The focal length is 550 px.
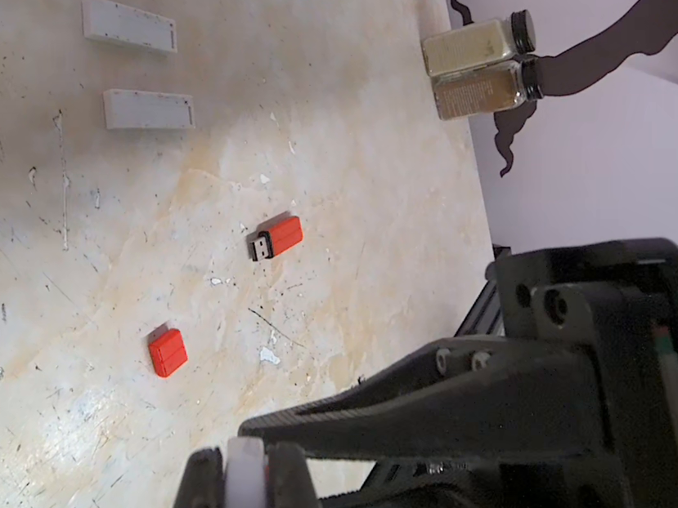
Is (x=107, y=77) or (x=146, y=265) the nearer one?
(x=107, y=77)

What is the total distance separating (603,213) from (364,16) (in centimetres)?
46.7

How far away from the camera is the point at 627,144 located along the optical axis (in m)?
0.768

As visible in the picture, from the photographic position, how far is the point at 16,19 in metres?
0.203

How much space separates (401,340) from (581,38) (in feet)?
1.512

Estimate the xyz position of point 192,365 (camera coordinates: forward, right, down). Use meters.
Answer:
(0.294, -0.080, 0.055)

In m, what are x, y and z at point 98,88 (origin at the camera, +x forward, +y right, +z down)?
(0.241, -0.116, -0.074)

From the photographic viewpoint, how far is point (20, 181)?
0.678 feet

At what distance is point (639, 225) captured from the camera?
79.8 centimetres

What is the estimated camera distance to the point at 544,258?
15.8 centimetres

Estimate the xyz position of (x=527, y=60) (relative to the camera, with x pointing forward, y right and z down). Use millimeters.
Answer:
(617, 195, -198)

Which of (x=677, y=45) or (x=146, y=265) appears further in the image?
(x=677, y=45)

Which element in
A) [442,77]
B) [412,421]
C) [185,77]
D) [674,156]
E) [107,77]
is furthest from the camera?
[674,156]

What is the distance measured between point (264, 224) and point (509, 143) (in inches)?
22.23

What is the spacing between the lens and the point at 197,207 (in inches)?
11.79

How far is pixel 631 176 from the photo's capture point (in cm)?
78.1

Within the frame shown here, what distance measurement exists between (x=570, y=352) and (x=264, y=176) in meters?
0.249

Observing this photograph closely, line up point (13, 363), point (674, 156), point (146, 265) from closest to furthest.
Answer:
point (13, 363), point (146, 265), point (674, 156)

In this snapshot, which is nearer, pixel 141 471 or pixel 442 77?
pixel 141 471

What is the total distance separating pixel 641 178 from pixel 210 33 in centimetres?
64.7

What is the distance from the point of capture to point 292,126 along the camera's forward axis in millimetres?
389

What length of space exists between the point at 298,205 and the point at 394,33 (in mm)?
269

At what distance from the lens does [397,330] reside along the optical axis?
52.7cm
